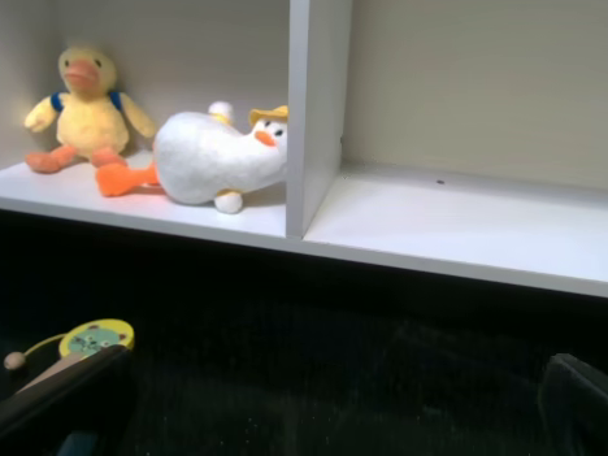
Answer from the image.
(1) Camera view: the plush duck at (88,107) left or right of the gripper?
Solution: Left.
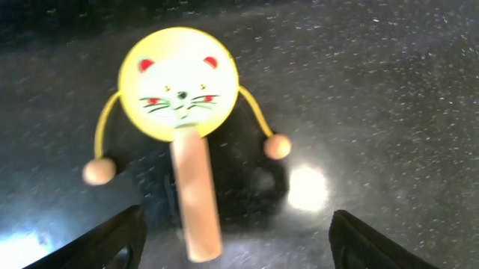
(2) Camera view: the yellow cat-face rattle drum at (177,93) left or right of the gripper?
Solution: Left.
